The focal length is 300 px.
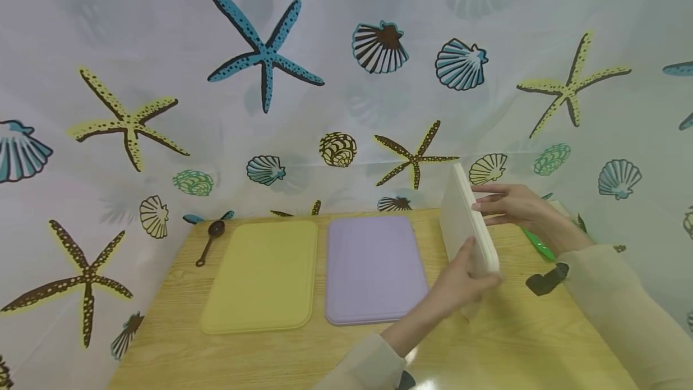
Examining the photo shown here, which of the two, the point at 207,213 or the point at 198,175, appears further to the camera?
the point at 207,213

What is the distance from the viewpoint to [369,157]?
671 mm

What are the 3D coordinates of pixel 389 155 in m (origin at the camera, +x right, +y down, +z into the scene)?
(0.098, -0.098, 0.666)

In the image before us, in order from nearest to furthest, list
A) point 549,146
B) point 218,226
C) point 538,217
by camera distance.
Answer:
point 538,217
point 549,146
point 218,226

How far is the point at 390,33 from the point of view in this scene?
48.7 centimetres

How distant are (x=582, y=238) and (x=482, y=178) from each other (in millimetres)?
376

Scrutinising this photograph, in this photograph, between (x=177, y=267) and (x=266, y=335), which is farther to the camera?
(x=177, y=267)

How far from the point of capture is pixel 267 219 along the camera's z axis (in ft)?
2.681

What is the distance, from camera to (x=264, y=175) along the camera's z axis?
70.6 centimetres

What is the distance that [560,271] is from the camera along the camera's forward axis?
1.270 ft

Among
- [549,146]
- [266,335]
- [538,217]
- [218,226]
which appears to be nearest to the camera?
[538,217]

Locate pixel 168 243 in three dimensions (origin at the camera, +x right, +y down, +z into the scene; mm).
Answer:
(-412, 125, 717)

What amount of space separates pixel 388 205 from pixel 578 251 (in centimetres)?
46.9

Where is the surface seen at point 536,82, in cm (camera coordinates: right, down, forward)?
(36.4, -23.9, 54.9)

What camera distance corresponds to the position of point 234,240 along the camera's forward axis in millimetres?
767

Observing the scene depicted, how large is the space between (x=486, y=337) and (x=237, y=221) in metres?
0.648

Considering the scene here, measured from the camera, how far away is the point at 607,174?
1.981ft

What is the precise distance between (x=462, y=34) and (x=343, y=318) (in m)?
0.612

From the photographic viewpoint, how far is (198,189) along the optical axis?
29.26 inches

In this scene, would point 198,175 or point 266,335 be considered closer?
point 266,335

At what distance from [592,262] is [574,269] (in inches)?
0.92

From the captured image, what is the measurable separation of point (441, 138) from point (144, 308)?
73.0cm

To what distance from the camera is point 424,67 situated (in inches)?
20.83
